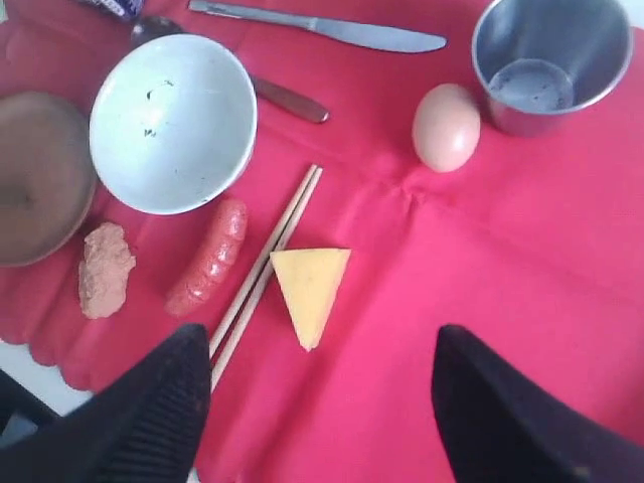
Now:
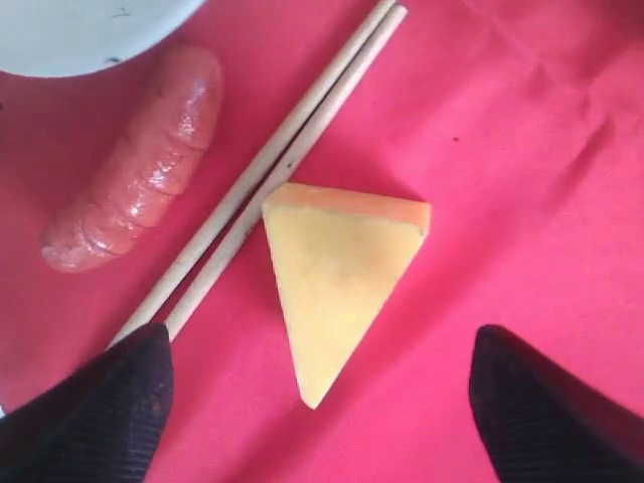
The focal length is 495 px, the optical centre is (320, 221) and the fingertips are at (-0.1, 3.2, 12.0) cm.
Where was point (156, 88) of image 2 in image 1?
[217, 215]
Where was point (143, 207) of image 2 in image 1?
[215, 272]
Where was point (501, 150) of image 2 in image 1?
[375, 219]
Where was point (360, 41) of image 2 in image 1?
[305, 184]
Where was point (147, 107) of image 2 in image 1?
[214, 224]
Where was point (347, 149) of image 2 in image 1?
[308, 231]
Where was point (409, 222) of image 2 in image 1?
[336, 247]
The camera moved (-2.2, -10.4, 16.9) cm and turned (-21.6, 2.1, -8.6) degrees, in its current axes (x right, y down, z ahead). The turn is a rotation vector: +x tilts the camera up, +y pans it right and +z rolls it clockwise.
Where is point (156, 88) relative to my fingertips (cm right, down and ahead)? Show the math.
In image 1: (217, 215)
Lens distortion: small
Without the rotation = (217, 215) rotated by (21.6, -2.1, 8.6) degrees = (205, -1)
Parallax in y = -1 - 88 = -89 px
Pixels from centre = -1 - 221 = -222 px
Depth = (focal length × move down - pixels from centre × move ahead) / parallax = (495 × (-10.4) - (-222) × 16.9) / (-89) = (-5148 - (-3751.8)) / (-89) = -1396.2 / (-89) = 15.7 cm
Right of the camera = (x - centre x) × depth / focal length = (156 - 320) × 15.7 / 495 = -5.2 cm
Down from the camera = (y - centre y) × depth / focal length = (88 - 221) × 15.7 / 495 = -4.2 cm
From the fingertips = (right, down, depth) - fingertips = (-5.2, -4.2, 15.7) - (-0.1, 3.2, 12.0) = (-5.1, -7.4, 3.7) cm
Would the fingertips close on that exact spot? no
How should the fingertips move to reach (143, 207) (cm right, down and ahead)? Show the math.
In image 1: (215, 272)
Lens distortion: small
Without the rotation = (215, 272) rotated by (21.6, -2.1, 8.6) degrees = (199, 63)
Parallax in y = 63 - 207 = -144 px
Pixels from centre = 63 - 221 = -158 px
Depth = (focal length × move down - pixels from centre × move ahead) / parallax = (495 × (-10.4) - (-158) × 16.9) / (-144) = (-5148 - (-2670.2)) / (-144) = -2477.8 / (-144) = 17.2 cm
Right of the camera = (x - centre x) × depth / focal length = (143 - 320) × 17.2 / 495 = -6.2 cm
Down from the camera = (y - centre y) × depth / focal length = (207 - 221) × 17.2 / 495 = -0.5 cm
From the fingertips = (right, down, depth) - fingertips = (-6.2, -0.5, 17.2) - (-0.1, 3.2, 12.0) = (-6.1, -3.7, 5.2) cm
Would the fingertips close on that exact spot? no
